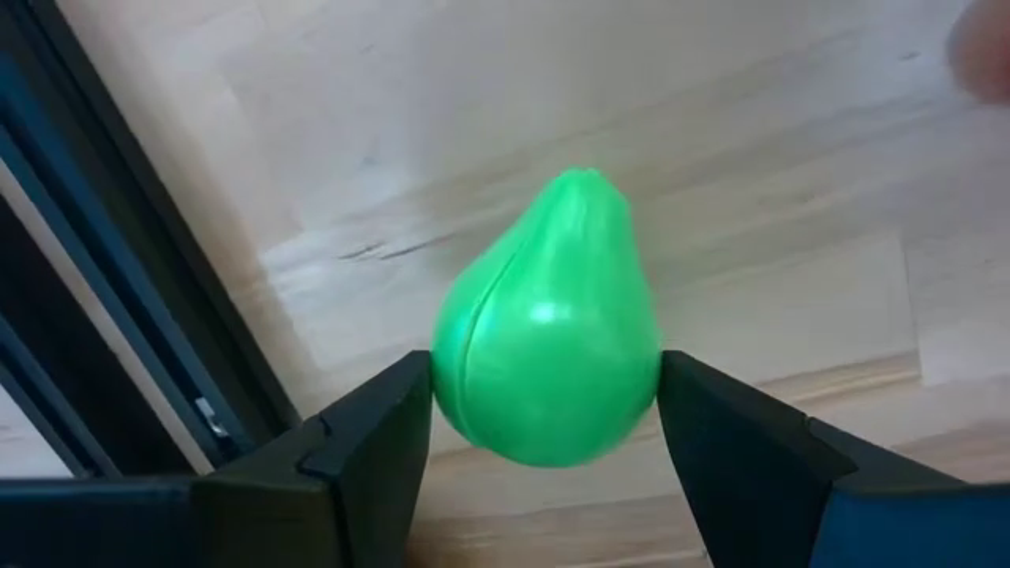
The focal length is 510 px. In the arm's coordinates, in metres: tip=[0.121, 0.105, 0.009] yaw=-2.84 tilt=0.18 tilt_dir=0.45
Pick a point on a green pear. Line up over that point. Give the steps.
Green pear: at (548, 322)
Spot straight below the gripper: (556, 378)
Gap right in the picture ≈ 0.000 m
Gap up in the picture ≈ 0.019 m
Picture right, in the arm's axes = (cos(yaw), sin(yaw)) = (cos(-2.84), sin(-2.84)) = (-0.955, -0.297)
Picture up, in the arm's axes = (-sin(yaw), cos(yaw)) = (0.297, -0.955)
Move = gap right × picture right + gap up × picture up = 0.000 × (-0.955, -0.297) + 0.019 × (0.297, -0.955) = (0.006, -0.018) m
Target = tip + move = (0.121, 0.105) + (0.006, -0.018) = (0.127, 0.087) m
Distance to move = √(0.006² + (-0.018)²) = 0.019 m
Lined up to begin with (within 0.02 m)? 0.019 < 0.02, so yes
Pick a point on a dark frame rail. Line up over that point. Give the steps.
Dark frame rail: at (111, 300)
Spot straight below the gripper: (556, 378)
Gap right in the picture ≈ -0.121 m
Gap up in the picture ≈ 0.006 m
Picture right, in the arm's axes = (cos(yaw), sin(yaw)) = (cos(-2.84), sin(-2.84)) = (-0.955, -0.297)
Picture up, in the arm's axes = (-sin(yaw), cos(yaw)) = (0.297, -0.955)
Move = gap right × picture right + gap up × picture up = -0.121 × (-0.955, -0.297) + 0.006 × (0.297, -0.955) = (0.117, 0.030) m
Target = tip + move = (0.121, 0.105) + (0.117, 0.030) = (0.238, 0.135) m
Distance to move = √(0.117² + 0.030²) = 0.121 m
Lined up to begin with (within 0.02 m)? 0.121 ≥ 0.02, so no
